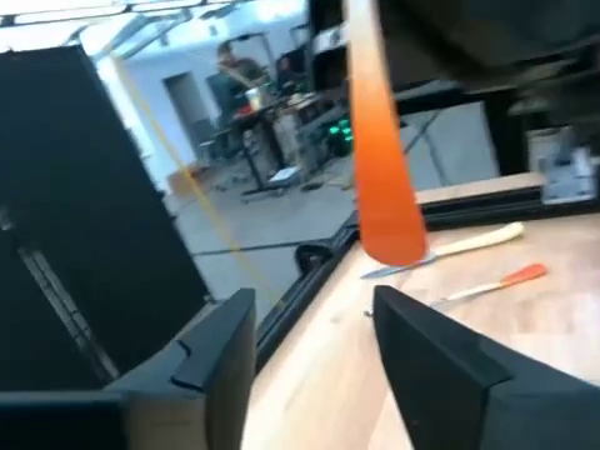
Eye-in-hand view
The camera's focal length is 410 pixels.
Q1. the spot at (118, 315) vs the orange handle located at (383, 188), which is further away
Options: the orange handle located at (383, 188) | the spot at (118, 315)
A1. the spot at (118, 315)

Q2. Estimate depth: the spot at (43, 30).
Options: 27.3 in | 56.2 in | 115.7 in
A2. 115.7 in

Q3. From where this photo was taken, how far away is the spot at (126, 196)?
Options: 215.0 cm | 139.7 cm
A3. 215.0 cm

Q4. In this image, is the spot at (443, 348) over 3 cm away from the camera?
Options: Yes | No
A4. Yes

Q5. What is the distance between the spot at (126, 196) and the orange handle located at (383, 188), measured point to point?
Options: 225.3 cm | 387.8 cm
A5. 225.3 cm

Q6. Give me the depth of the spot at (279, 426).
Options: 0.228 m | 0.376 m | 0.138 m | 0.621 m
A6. 0.376 m

